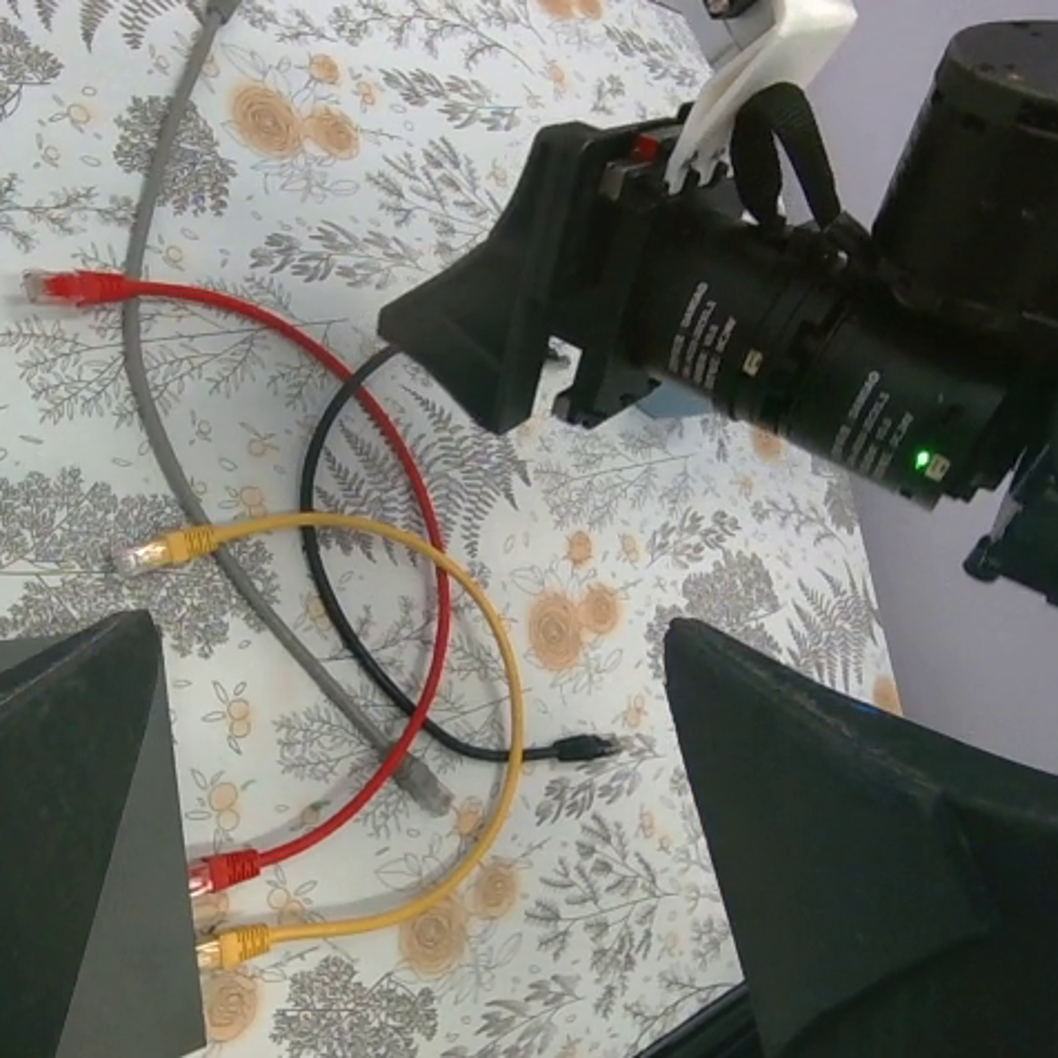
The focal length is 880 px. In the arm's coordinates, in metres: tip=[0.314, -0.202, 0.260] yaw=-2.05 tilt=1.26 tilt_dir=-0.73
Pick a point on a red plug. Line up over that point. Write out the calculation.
Red plug: at (214, 874)
Going straight down, the gripper lands at: (39, 722)
Offset right in the picture ≈ 0.069 m
Offset up in the picture ≈ -0.057 m
Picture right, in the arm's axes = (cos(yaw), sin(yaw)) = (cos(-2.05), sin(-2.05)) = (-0.461, -0.887)
Picture up, in the arm's axes = (-sin(yaw), cos(yaw)) = (0.887, -0.461)
Move = offset right × picture right + offset up × picture up = 0.069 × (-0.461, -0.887) + (-0.057) × (0.887, -0.461) = (-0.082, -0.035) m
New position = tip + move = (0.314, -0.202) + (-0.082, -0.035) = (0.232, -0.237) m
Distance to move = √((-0.082)² + (-0.035)²) = 0.089 m
Lined up before the move (within 0.02 m)? 0.089 ≥ 0.02, so no
